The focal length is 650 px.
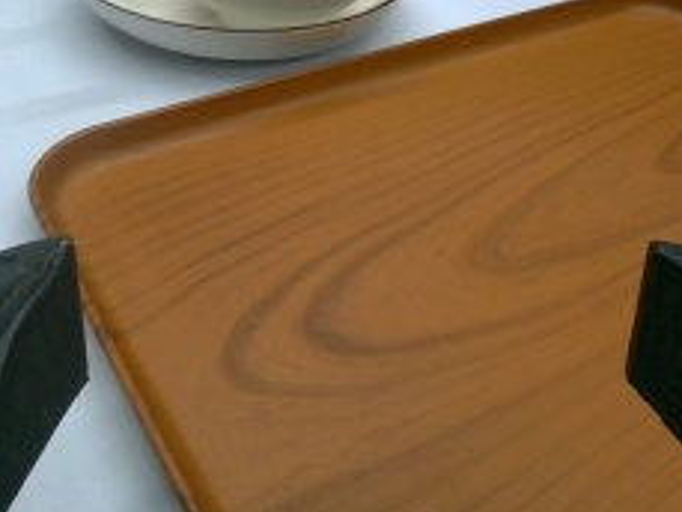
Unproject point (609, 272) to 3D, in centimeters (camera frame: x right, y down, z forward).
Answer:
(9.2, 0.6, 22.9)

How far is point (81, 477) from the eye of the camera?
0.16m

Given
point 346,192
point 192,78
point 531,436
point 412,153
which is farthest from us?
point 192,78

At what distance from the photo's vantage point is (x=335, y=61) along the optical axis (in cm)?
31.6

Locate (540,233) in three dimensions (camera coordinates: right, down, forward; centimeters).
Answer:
(7.2, -0.8, 24.0)

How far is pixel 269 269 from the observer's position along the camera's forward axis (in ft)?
0.70

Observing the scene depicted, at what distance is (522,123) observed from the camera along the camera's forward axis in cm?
29.1

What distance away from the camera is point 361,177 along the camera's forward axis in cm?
25.3

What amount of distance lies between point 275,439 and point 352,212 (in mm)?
95

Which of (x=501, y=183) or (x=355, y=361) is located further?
(x=501, y=183)

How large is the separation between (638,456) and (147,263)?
6.10 inches

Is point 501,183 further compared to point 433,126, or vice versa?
point 433,126

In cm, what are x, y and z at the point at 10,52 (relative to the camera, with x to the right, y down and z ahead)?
(-16.0, -9.9, 29.8)

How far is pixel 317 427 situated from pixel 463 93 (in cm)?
18.9

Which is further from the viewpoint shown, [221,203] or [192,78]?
[192,78]

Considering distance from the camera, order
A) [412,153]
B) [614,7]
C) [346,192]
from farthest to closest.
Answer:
1. [614,7]
2. [412,153]
3. [346,192]

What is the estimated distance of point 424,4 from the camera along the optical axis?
1.231 feet

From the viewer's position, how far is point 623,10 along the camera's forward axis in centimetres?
38.2

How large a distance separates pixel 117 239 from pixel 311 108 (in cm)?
10.9

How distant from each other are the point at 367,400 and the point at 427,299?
0.146 ft

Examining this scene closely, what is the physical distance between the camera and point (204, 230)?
223 mm

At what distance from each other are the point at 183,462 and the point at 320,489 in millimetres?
35

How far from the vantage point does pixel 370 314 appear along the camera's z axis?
204 mm
